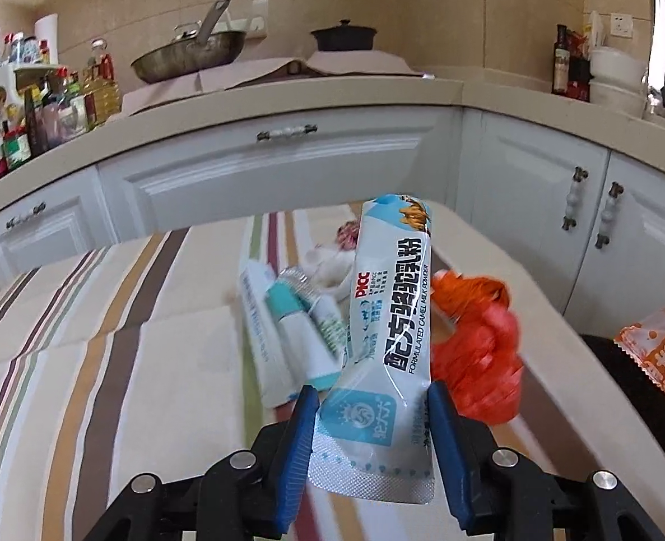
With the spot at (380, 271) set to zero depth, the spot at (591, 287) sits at 13.4 inches.
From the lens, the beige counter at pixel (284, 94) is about 23.2 inches away.
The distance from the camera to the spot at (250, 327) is 9.5 inches.
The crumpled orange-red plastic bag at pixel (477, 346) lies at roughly 6.8 inches from the camera.
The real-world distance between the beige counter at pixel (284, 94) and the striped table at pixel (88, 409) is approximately 23.3 inches.
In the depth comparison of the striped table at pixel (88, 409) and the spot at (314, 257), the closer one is the striped table at pixel (88, 409).
